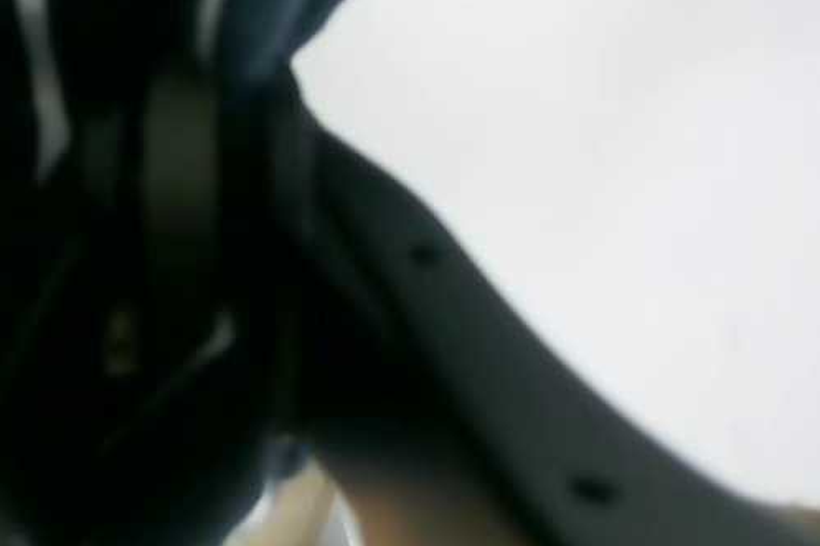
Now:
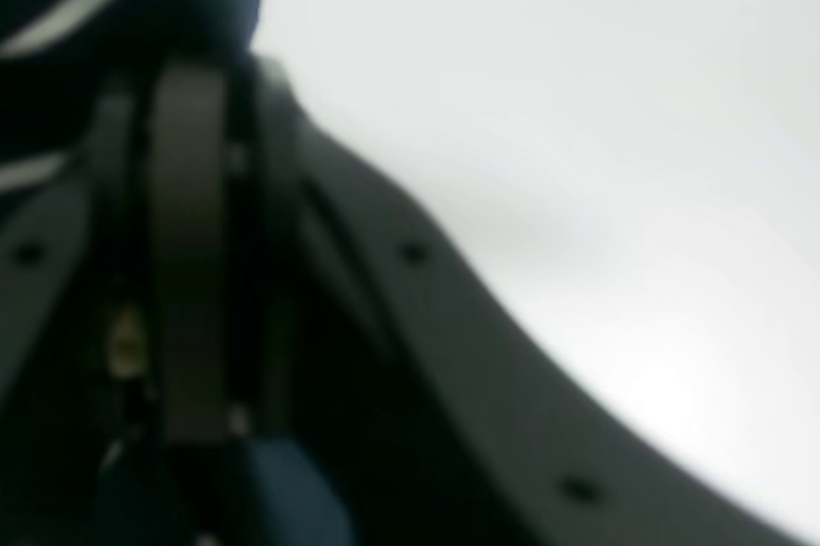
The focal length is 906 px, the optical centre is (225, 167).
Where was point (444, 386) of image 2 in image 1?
on the gripper
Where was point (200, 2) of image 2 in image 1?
moved
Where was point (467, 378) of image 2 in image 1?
on the gripper
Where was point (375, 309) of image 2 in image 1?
on the gripper
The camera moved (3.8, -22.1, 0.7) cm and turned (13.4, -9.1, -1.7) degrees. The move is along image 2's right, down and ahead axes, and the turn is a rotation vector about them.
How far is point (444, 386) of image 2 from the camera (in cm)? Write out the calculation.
Match in image 1: it moves with the camera, so can't triangulate
Estimated depth ~ 6.7 cm
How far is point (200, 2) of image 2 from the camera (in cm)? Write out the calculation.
Match in image 1: it moved, so can't triangulate
Estimated depth ~ 11.7 cm
